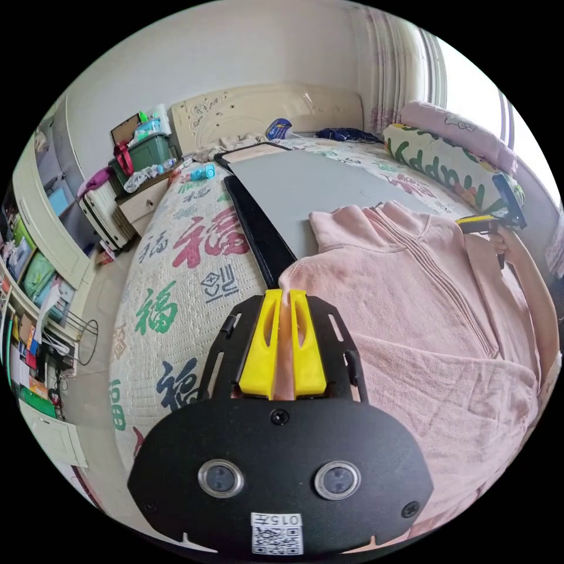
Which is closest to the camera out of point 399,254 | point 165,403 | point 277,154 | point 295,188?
point 165,403

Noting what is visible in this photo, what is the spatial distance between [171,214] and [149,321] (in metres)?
0.566

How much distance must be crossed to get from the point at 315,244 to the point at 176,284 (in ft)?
1.176

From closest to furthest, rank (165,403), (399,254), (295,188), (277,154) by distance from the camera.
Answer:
(165,403), (399,254), (295,188), (277,154)

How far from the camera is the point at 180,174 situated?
3.537 feet

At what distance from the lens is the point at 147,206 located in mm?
1258

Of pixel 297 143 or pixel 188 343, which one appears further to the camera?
pixel 297 143

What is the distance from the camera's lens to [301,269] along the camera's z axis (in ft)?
0.948

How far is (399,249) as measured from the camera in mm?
311

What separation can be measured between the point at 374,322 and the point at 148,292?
21.42 inches

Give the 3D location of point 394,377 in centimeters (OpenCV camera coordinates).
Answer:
(16.5, 13.4, 19.4)

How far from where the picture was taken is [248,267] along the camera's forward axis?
1.194ft

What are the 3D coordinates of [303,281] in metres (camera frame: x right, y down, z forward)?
(0.033, -0.013, 0.284)

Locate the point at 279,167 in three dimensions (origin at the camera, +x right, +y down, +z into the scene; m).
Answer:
(-0.025, -0.670, 0.770)

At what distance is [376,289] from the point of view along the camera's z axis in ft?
0.906

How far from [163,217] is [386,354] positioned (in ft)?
3.143

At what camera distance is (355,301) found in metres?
0.273

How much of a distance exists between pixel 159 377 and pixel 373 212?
24.42 inches

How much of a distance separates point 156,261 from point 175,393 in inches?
16.31

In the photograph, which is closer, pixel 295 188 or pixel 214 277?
pixel 214 277

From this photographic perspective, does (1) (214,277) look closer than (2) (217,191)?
Yes

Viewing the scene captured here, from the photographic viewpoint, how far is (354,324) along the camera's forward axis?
0.824 ft

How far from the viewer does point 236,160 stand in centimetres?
104.7
